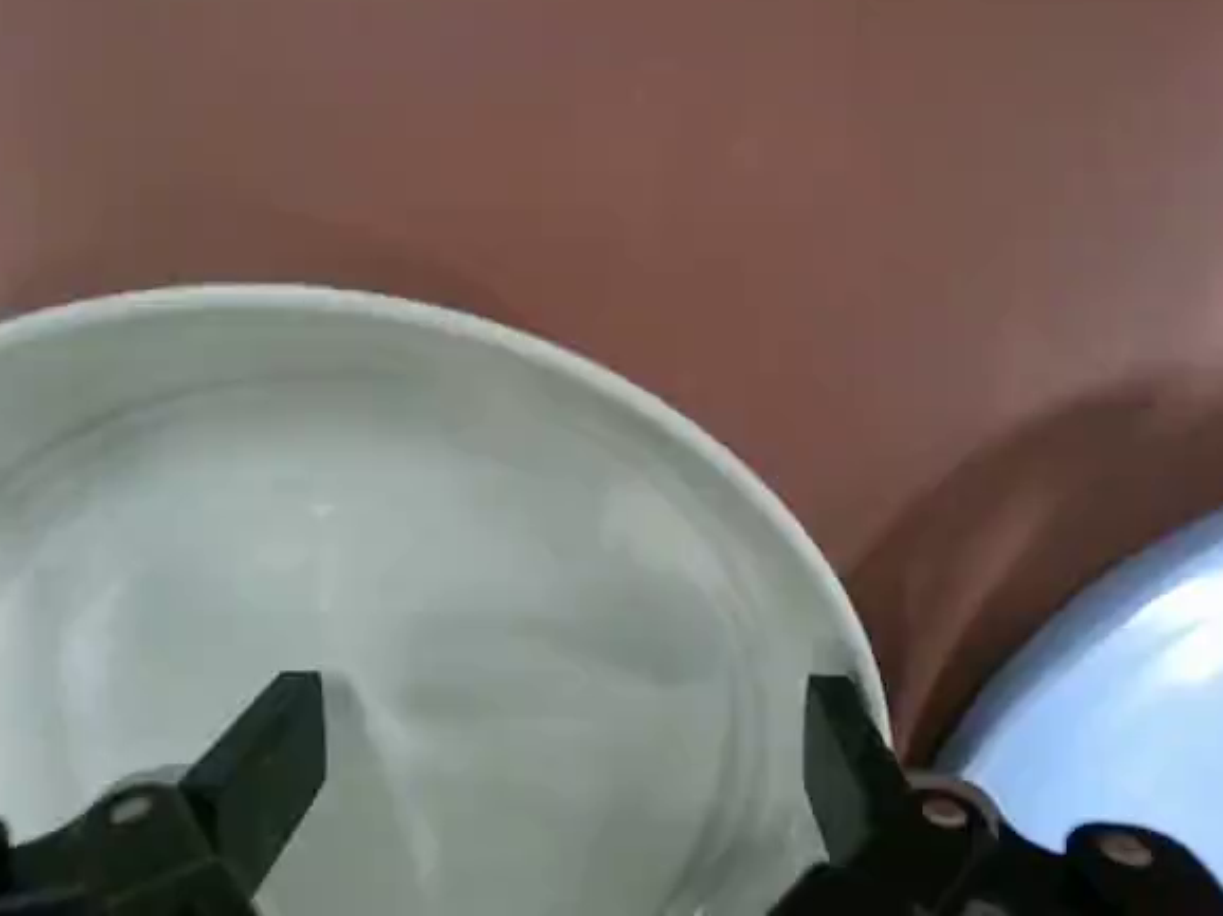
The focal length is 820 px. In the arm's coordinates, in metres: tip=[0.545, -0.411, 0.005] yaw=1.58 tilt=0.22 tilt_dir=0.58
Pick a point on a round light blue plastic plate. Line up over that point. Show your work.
Round light blue plastic plate: pixel (1160, 684)
Spot straight below the gripper: (569, 686)
Gap right in the picture: about 0.119 m
Gap up in the picture: about -0.007 m
Picture right, in the arm's axes = (cos(yaw), sin(yaw)) = (cos(1.58), sin(1.58)) = (-0.009, 1.000)
Picture up, in the arm's axes = (-sin(yaw), cos(yaw)) = (-1.000, -0.009)
Move = gap right * picture right + gap up * picture up = 0.119 * (-0.009, 1.000) + (-0.007) * (-1.000, -0.009) = (0.006, 0.119) m
New position = tip + move = (0.545, -0.411) + (0.006, 0.119) = (0.551, -0.292) m
Distance to move = sqrt(0.006^2 + 0.119^2) = 0.119 m
Already lined up (within 0.02 m)? 0.119 >= 0.02, so no
